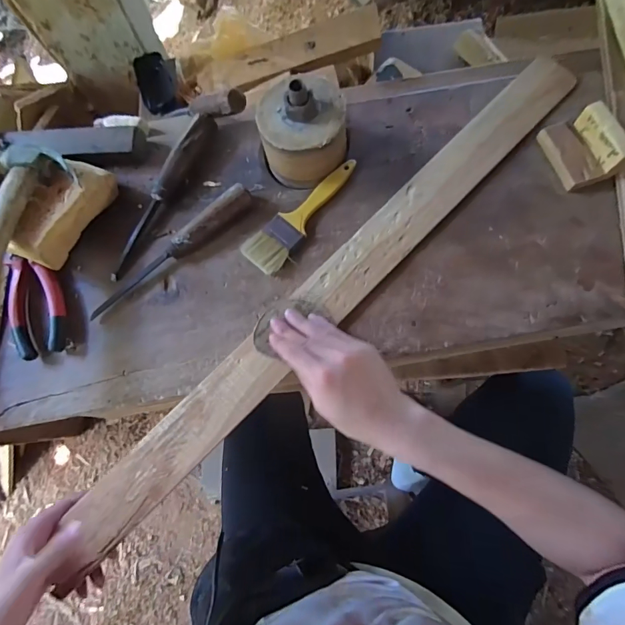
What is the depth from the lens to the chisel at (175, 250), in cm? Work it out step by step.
Edges: (92, 320), (247, 188)
Actual size across the view ≈ 24.5 cm
Size in the image = √((247 − 92)² + (320 − 188)²) = 204 px
Focal length ≈ 400 px
Depth = focal length × actual size ÷ size in the image = 400 × 24.5 ÷ 204 = 48.0 cm
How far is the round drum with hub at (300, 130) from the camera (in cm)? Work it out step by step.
Edges: (300, 74), (300, 189)
Actual size across the view ≈ 13.6 cm
Size in the image = 189 − 74 = 115 px
Depth = focal length × actual size ÷ size in the image = 400 × 13.6 ÷ 115 = 47.3 cm
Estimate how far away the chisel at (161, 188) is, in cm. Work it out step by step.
Edges: (211, 116), (111, 278)
Actual size across the view ≈ 23.8 cm
Size in the image = √((211 − 111)² + (278 − 116)²) = 190 px
Depth = focal length × actual size ÷ size in the image = 400 × 23.8 ÷ 190 = 50.1 cm
